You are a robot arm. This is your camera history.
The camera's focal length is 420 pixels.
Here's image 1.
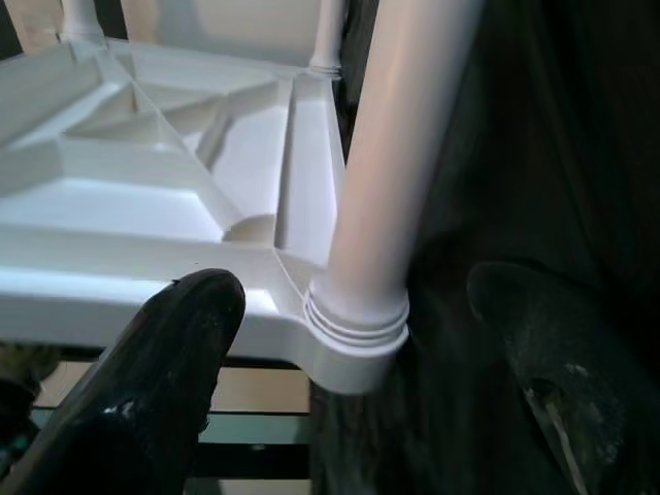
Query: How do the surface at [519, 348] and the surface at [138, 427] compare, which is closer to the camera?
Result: The nearer one is the surface at [138, 427].
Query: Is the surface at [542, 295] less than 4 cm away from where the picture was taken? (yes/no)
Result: no
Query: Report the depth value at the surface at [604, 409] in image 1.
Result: The surface at [604, 409] in image 1 sits about 6.1 cm away.
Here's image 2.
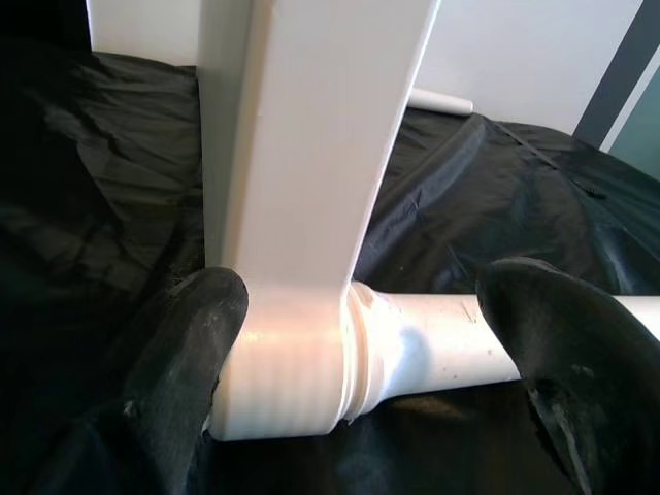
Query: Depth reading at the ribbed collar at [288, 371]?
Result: I'd say 12.2 cm.
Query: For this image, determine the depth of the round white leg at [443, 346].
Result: Roughly 15.0 cm from the viewpoint.
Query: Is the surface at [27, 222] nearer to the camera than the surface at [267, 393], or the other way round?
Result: The surface at [267, 393], I think.
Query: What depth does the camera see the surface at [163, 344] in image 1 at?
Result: I'd say 6.6 cm.
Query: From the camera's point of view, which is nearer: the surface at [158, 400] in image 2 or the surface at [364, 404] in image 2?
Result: That's the surface at [158, 400] in image 2.
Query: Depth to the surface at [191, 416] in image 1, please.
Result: Estimated at 7.1 cm.
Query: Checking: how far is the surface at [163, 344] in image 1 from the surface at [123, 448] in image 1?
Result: About 1.5 cm, straight-line.
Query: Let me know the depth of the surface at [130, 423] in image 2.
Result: 5.7 cm, roughly.
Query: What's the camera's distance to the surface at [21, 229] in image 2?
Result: It's 22.4 cm away.
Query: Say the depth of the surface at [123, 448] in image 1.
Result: Somewhere near 5.6 cm.
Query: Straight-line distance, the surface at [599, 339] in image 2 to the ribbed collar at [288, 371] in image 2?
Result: Roughly 8.2 cm.
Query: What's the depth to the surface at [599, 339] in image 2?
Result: Maybe 6.5 cm.
